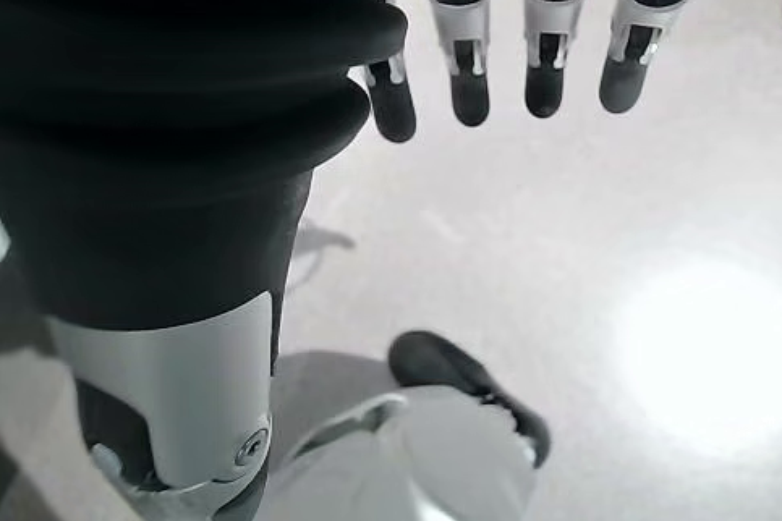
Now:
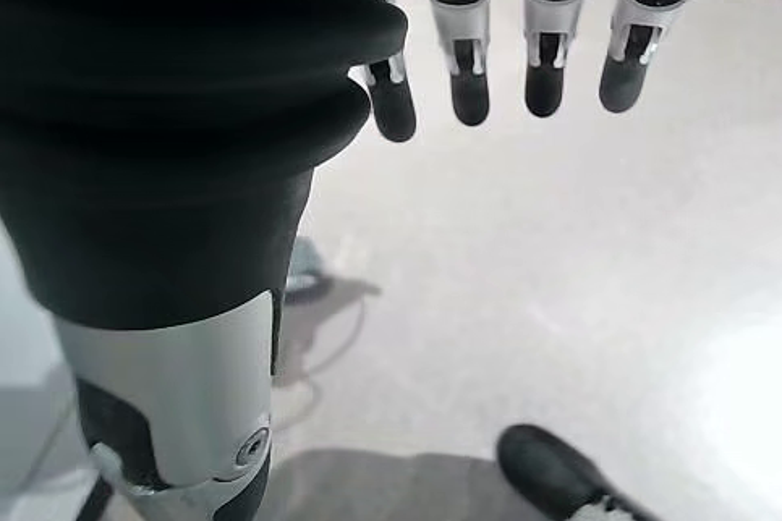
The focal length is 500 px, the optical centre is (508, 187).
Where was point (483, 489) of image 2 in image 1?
[370, 382]
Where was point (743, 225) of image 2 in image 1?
[655, 144]
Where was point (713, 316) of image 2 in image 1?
[615, 231]
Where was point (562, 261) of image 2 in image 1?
[471, 170]
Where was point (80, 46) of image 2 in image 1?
on the gripper
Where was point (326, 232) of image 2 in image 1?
hidden
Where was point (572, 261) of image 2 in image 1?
[481, 171]
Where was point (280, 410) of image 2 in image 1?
hidden
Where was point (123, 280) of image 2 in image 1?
on the gripper
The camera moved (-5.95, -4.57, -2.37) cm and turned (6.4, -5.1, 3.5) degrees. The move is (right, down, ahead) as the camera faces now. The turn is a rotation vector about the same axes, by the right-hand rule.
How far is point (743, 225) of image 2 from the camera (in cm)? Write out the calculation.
Same point in image 1: (655, 144)
Lens distortion: small
Corrected for the turn = (655, 144) rotated by (-6.4, 5.1, -3.5) degrees = (703, 189)
Shift in x = 703 - 743 = -40 px
Pixels from centre = 703 - 508 = 195 px
Depth = (focal length * move right - pixels from centre * move ahead) / shift = (500 * (-5.95) - 195 * (-2.37)) / (-40) = (-2975 - (-462.15)) / (-40) = -2512.85 / (-40) = 62.8 cm
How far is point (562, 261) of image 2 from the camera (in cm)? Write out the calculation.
Same point in image 1: (471, 170)
Lens distortion: small
Corrected for the turn = (471, 170) rotated by (-6.4, 5.1, -3.5) degrees = (516, 227)
Shift in x = 516 - 562 = -46 px
Pixels from centre = 516 - 508 = 8 px
Depth = (focal length * move right - pixels from centre * move ahead) / shift = (500 * (-5.95) - 8 * (-2.37)) / (-46) = (-2975 - (-18.96)) / (-46) = -2956.04 / (-46) = 64.3 cm
